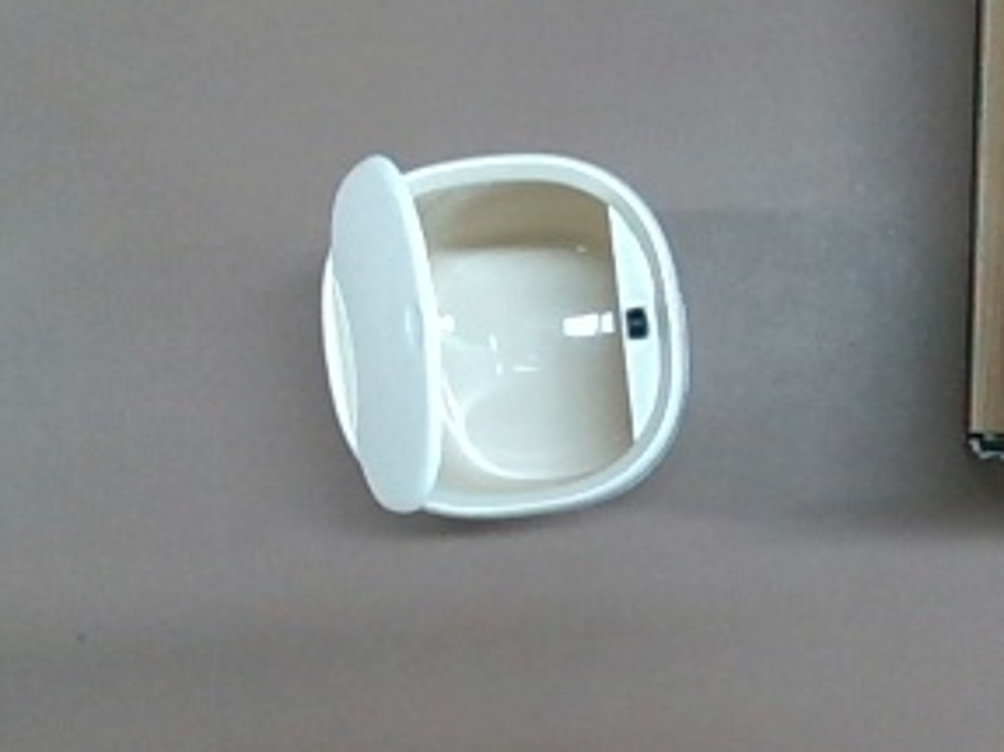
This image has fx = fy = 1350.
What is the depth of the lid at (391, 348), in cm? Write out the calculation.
Physical span ≈ 11.3 cm
Edges: (369, 159), (411, 509)
Span in pixels = √((411 − 369)² + (509 − 159)²) = 353 px
Depth = focal length × physical span / span in pixels = 1350 × 11.3 / 353 = 43.2 cm
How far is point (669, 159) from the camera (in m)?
0.61
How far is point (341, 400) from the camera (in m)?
0.50
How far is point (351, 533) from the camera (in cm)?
63.5
